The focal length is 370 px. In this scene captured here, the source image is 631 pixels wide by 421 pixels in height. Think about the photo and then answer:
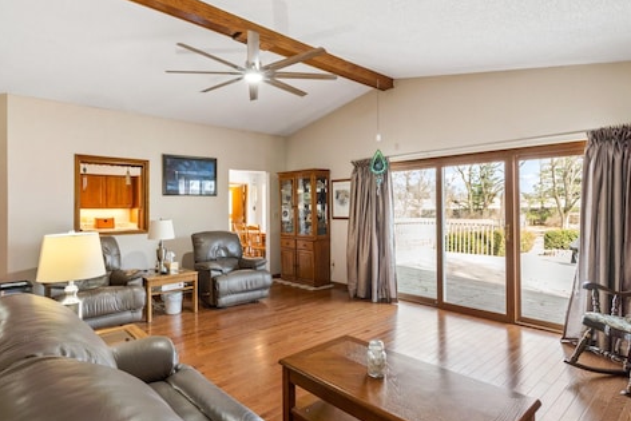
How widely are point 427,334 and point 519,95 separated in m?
2.86

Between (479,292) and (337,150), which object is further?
(337,150)

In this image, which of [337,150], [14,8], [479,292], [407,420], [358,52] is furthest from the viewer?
[337,150]

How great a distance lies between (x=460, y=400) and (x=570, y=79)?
360 centimetres

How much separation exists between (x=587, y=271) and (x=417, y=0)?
9.80 ft

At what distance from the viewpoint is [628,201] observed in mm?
3481

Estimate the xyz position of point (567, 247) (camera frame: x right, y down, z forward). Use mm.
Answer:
(2697, 397, 4148)

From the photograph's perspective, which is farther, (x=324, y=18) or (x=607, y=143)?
(x=607, y=143)

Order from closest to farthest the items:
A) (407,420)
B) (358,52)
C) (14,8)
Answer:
(407,420), (14,8), (358,52)

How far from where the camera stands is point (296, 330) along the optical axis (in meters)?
4.04

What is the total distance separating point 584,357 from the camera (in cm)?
352

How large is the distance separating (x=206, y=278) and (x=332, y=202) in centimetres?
250

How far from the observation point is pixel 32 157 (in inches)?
166

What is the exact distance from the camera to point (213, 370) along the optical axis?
9.95ft

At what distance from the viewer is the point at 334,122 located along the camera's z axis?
6.21 m

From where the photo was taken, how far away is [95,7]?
2.76 metres

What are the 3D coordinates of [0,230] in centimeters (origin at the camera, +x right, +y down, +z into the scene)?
(-370, 23, 404)

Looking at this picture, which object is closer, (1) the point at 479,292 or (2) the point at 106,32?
(2) the point at 106,32

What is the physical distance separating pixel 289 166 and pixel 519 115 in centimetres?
401

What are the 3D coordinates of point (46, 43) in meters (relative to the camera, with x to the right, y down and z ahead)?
(-2.48, -1.53, 3.14)

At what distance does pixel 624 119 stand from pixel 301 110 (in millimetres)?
4003

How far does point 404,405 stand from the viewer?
1767 millimetres

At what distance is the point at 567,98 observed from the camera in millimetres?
3917
